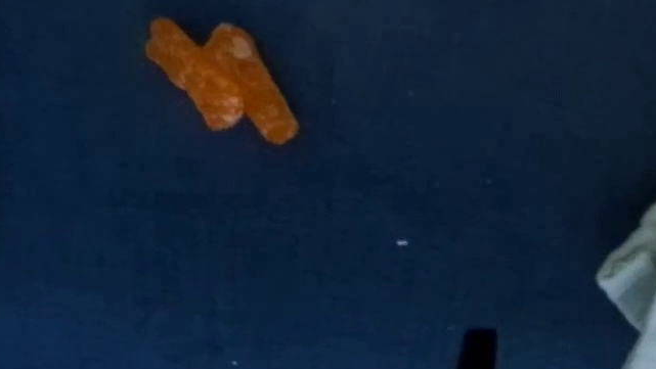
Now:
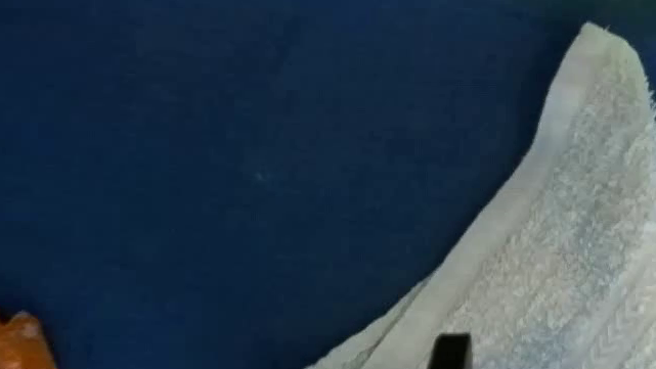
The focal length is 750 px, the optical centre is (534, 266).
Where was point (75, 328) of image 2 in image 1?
[302, 40]
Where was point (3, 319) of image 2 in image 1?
[199, 37]
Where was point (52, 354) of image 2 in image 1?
[278, 84]
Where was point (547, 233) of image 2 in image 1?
out of view
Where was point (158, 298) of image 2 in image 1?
out of view
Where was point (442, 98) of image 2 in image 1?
out of view
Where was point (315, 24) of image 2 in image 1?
out of view
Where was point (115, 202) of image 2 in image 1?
out of view
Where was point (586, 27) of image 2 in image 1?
out of view
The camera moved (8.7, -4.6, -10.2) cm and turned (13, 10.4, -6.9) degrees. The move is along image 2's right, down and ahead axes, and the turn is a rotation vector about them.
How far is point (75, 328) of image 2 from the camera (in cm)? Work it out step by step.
In image 1: (302, 40)
Lens distortion: small
Without the rotation = (302, 40) rotated by (-13, -10.4, 6.9) degrees = (178, 172)
Disparity in y = 172 - 328 = -156 px
Pixels from centre = 172 - 266 = -94 px
Depth = (focal length · move down - pixels from centre · move ahead) / disparity = (750 · (-4.6) - (-94) · (-10.2)) / (-156) = (-3450 - 958.8) / (-156) = -4408.8 / (-156) = 28.3 cm
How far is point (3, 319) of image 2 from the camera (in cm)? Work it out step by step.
In image 1: (199, 37)
Lens distortion: small
Without the rotation = (199, 37) rotated by (-13, -10.4, 6.9) degrees = (65, 152)
Disparity in y = 152 - 319 = -167 px
Pixels from centre = 152 - 266 = -114 px
Depth = (focal length · move down - pixels from centre · move ahead) / disparity = (750 · (-4.6) - (-114) · (-10.2)) / (-167) = (-3450 - 1162.8) / (-167) = -4612.8 / (-167) = 27.6 cm
